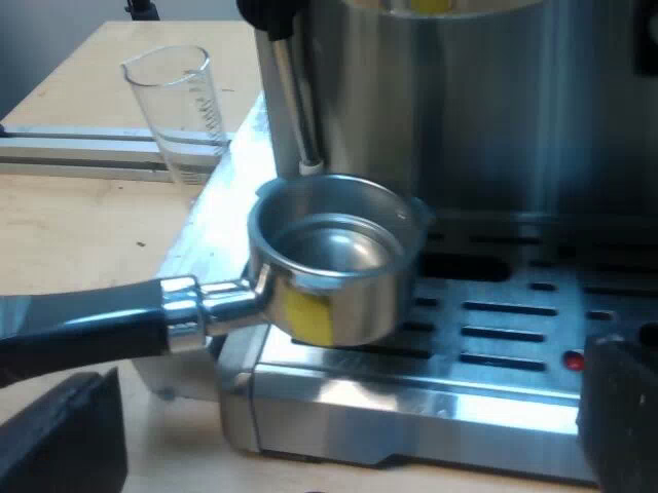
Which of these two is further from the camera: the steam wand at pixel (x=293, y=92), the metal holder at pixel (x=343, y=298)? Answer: steam wand
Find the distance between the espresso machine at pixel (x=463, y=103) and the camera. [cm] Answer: 30.1
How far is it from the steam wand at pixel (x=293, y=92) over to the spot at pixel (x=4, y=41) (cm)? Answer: 105.8
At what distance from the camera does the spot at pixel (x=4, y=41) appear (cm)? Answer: 113.6
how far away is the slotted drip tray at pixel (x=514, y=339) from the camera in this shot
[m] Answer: 0.282
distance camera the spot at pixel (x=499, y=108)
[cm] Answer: 29.9
